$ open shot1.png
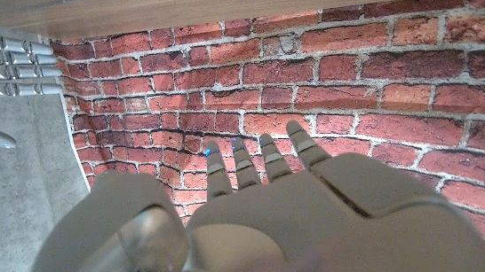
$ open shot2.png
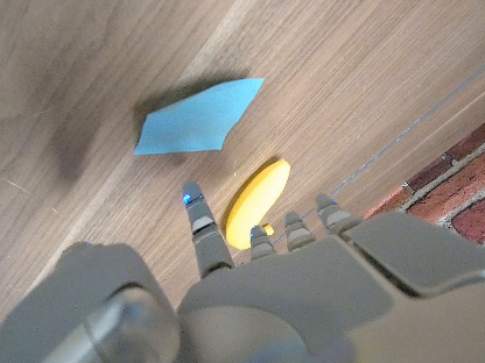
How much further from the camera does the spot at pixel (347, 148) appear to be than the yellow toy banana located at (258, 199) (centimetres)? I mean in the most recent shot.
6.7 cm
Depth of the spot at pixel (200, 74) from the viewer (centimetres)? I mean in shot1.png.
67.3 cm
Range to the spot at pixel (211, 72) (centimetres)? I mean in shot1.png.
65.1 cm
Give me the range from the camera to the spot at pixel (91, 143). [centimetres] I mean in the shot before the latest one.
83.1 cm
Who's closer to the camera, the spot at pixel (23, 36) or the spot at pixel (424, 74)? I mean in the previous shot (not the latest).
The spot at pixel (424, 74)
